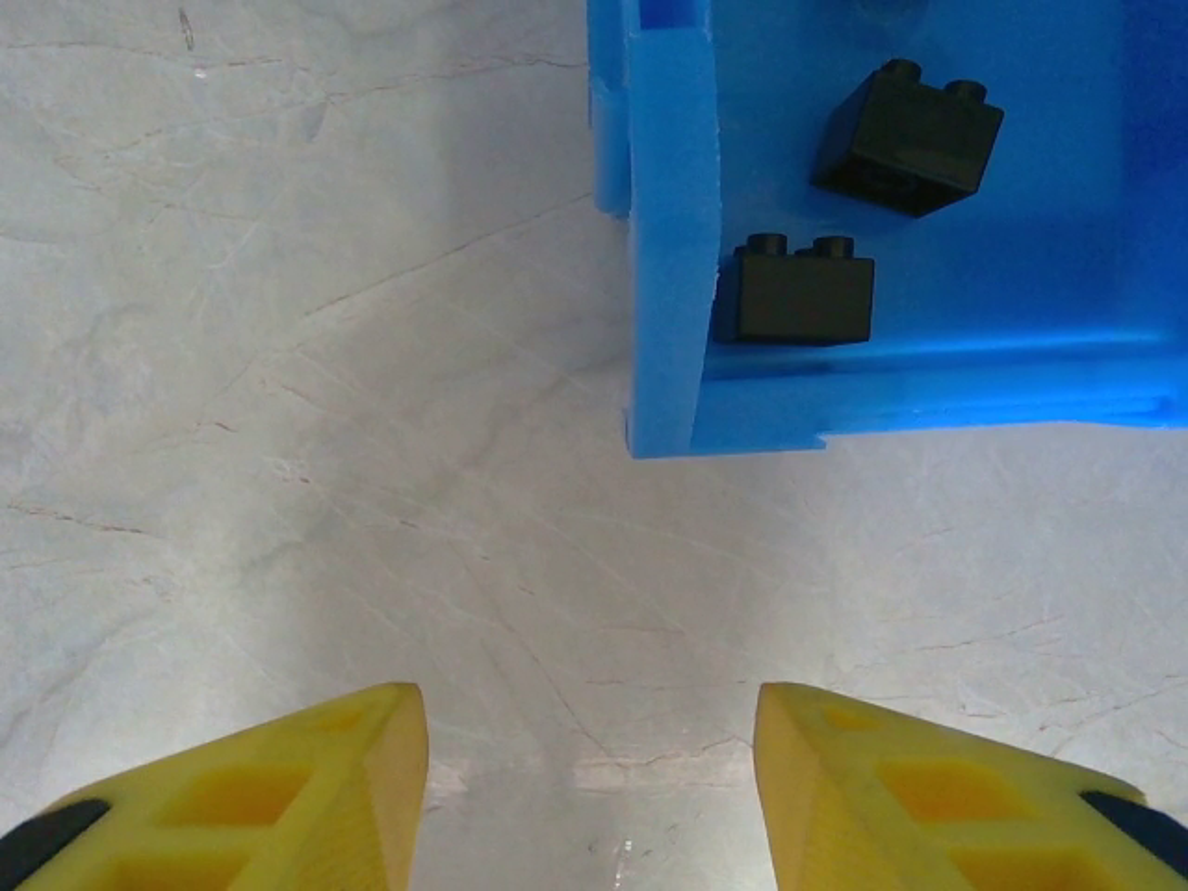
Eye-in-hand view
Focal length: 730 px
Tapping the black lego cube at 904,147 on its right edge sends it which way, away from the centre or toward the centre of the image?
toward the centre
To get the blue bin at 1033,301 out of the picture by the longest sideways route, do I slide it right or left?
left
